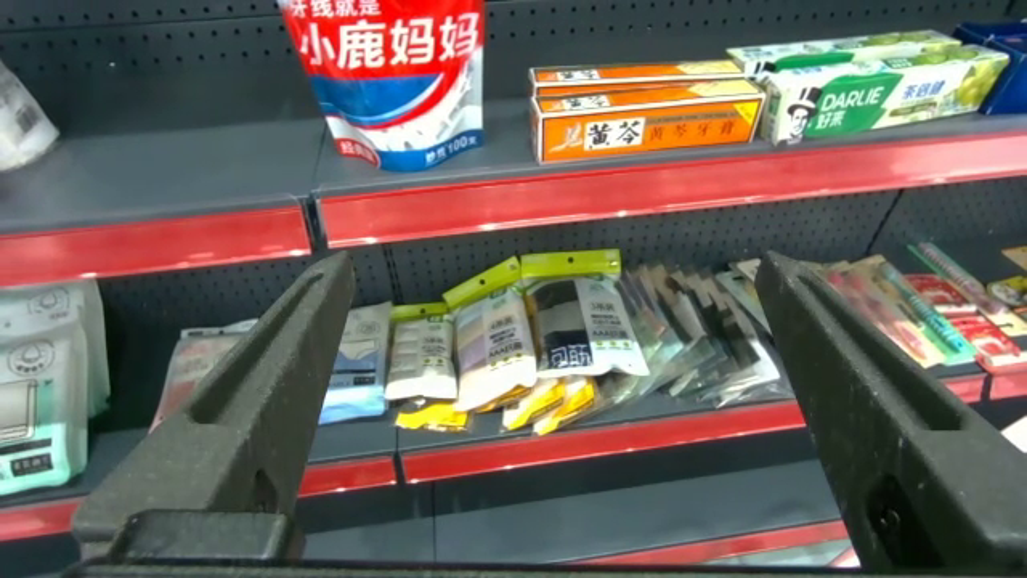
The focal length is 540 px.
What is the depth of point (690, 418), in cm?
72.5
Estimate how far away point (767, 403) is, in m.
0.734
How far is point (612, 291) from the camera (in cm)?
79.2
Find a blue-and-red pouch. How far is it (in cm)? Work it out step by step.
Location: (385, 73)
Opposite edges: (312, 85), (482, 85)
Size in the image = 482 − 312 = 170 px
Physical size ≈ 12.8 cm
Distance from the camera = focal length × physical size / size in the image = 540 × 12.8 / 170 = 40.7 cm
